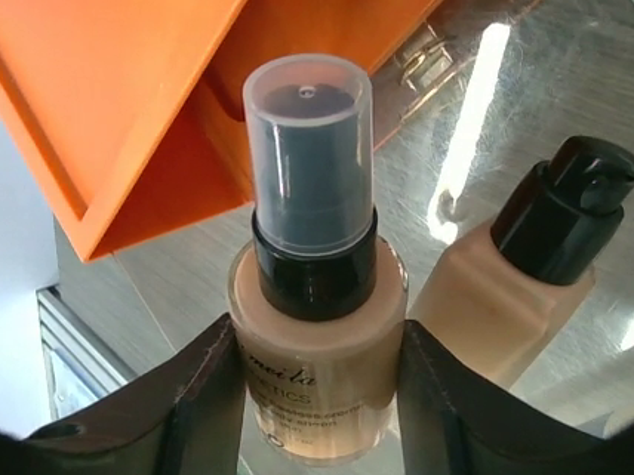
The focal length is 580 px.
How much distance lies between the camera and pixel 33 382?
2.318 feet

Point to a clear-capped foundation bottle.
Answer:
(314, 329)

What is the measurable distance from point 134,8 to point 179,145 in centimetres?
9.4

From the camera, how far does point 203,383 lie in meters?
0.096

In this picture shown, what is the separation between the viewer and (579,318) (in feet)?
0.769

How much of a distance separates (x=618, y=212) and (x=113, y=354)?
0.527 metres

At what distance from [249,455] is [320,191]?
15.79 inches

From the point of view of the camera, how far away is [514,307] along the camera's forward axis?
132 millimetres

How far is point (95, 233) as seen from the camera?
174mm

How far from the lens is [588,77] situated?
0.204 metres

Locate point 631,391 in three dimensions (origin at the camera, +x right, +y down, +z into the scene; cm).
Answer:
(12.8, 6.2, 22.8)

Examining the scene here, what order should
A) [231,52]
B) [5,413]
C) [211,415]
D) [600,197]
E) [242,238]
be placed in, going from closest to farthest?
[211,415] < [600,197] < [231,52] < [242,238] < [5,413]

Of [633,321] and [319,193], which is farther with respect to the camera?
[633,321]

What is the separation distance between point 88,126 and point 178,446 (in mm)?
113

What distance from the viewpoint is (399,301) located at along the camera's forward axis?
4.62 inches

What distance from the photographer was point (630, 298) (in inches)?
8.57

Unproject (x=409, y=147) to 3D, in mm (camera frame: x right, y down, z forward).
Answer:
(42, -41, 264)

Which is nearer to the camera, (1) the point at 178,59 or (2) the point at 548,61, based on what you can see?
(1) the point at 178,59
